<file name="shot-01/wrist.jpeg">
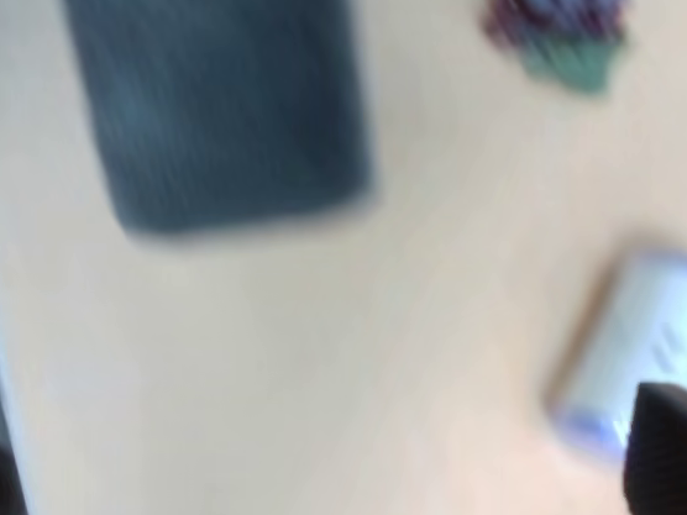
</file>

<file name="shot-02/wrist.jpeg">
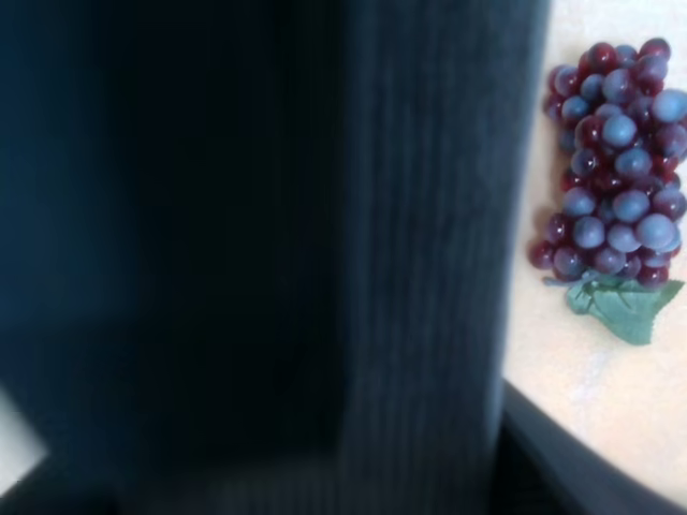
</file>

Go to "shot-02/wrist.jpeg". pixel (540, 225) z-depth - 12.3 in
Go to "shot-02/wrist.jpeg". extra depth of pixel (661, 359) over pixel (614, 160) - 2.1 in
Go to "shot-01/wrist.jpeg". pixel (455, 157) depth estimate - 15.9 in
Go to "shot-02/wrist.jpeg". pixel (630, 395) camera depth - 13.3 in
